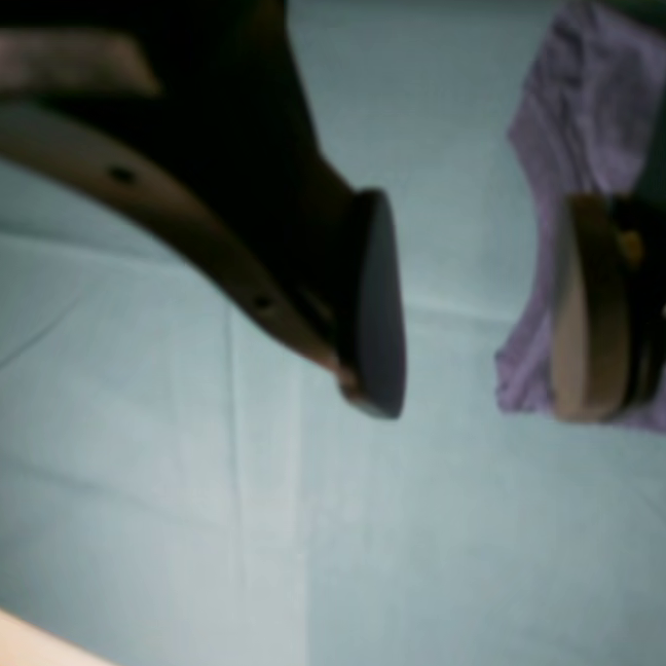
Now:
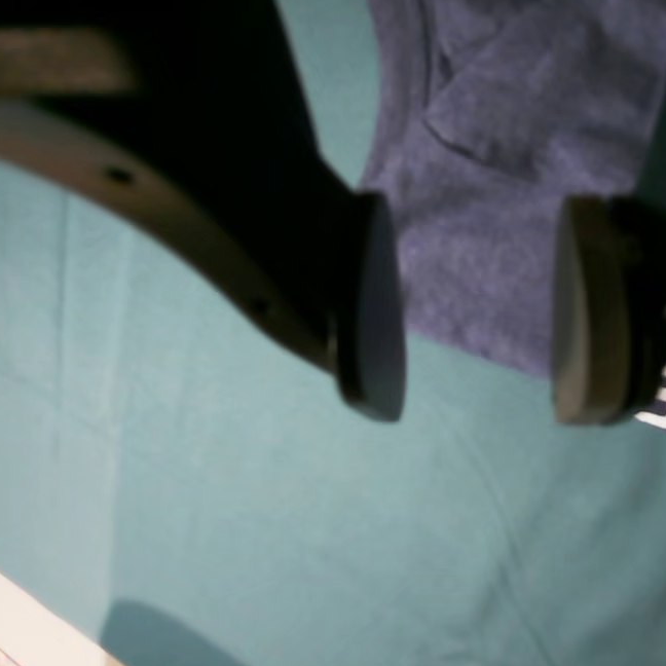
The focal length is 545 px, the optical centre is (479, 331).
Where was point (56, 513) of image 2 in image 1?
[248, 638]
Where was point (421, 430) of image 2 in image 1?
[613, 504]
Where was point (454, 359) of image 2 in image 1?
[645, 439]
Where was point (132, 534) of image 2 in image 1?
[330, 644]
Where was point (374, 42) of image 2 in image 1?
[521, 186]
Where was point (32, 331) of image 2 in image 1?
[208, 480]
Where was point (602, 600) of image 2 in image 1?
out of view
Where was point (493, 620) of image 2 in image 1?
out of view
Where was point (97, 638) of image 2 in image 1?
out of view
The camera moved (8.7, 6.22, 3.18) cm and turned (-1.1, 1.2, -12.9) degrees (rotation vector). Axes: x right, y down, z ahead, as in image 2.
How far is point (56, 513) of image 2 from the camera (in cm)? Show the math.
Same point in image 1: (248, 638)
Lens distortion: too large to triangulate
Estimated depth ≈ 49.3 cm
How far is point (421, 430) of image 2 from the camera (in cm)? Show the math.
Same point in image 1: (613, 504)
Lens distortion: small
Without the rotation = (613, 504) rotated by (1.1, -1.2, 12.9) degrees = (560, 516)
Disparity in x = 560 - 421 = 139 px
Pixels from centre = 560 - 479 = 81 px
Depth = (focal length · move right - pixels from centre · move ahead) / disparity = (545 · 8.7 - 81 · 3.18) / 139 = (4741.5 - 257.58) / 139 = 4483.92 / 139 = 32.3 cm
